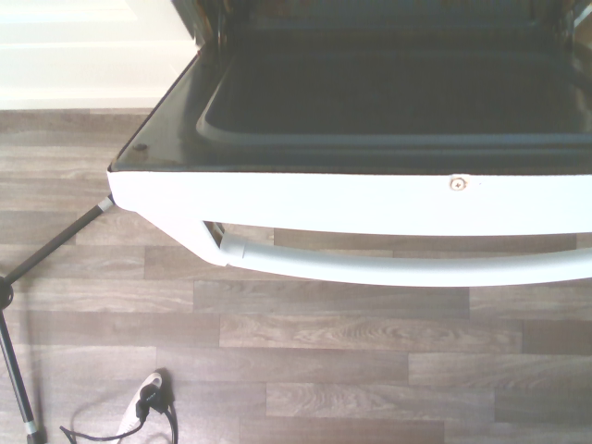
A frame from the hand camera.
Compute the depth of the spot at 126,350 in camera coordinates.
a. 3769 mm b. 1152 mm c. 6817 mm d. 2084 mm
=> b. 1152 mm
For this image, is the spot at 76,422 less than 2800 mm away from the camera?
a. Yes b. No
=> a. Yes
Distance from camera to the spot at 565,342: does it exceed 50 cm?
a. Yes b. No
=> a. Yes
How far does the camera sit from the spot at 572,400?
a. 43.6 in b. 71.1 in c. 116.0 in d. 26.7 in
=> a. 43.6 in
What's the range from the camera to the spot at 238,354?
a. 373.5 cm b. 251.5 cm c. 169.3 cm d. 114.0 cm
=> d. 114.0 cm
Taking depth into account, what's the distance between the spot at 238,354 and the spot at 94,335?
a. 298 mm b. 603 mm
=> a. 298 mm
